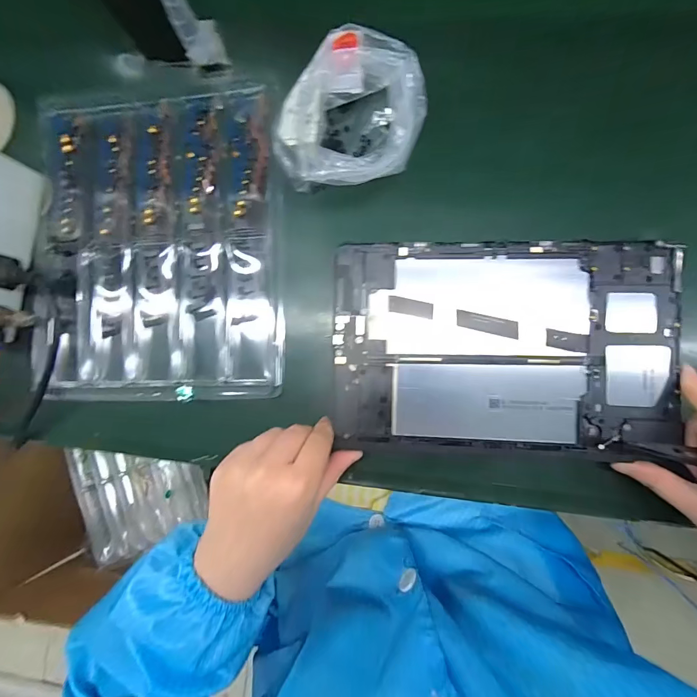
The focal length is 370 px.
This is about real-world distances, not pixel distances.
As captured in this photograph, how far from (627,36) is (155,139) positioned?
23.33 inches

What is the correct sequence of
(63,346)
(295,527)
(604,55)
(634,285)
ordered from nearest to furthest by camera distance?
1. (295,527)
2. (634,285)
3. (63,346)
4. (604,55)

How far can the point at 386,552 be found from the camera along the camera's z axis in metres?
0.350

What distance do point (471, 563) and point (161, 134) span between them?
0.479 m

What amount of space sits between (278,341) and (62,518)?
2.116ft

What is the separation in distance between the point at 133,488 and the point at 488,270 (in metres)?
0.636

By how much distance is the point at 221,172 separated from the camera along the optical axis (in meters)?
0.326

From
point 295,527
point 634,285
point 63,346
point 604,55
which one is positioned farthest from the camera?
point 604,55

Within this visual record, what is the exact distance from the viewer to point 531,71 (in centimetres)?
56.2

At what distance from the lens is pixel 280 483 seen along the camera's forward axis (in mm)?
226

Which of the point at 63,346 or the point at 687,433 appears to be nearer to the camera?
the point at 687,433

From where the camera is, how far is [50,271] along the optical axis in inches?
13.38

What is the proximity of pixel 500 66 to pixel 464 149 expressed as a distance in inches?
4.78

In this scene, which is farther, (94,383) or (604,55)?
(604,55)

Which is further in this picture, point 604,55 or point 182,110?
point 604,55

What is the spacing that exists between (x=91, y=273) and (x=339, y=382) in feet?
0.809

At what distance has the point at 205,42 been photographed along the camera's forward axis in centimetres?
31.2

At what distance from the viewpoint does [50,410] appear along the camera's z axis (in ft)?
1.090

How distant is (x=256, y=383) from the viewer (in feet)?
1.023

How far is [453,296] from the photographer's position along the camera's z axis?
0.280 metres

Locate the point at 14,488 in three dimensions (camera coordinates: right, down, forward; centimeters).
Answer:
(-51.6, 21.6, 57.7)

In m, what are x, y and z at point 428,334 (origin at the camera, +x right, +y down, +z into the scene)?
(0.060, -0.011, 0.281)

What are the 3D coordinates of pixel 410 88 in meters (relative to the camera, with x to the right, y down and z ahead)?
(0.047, -0.196, 0.281)
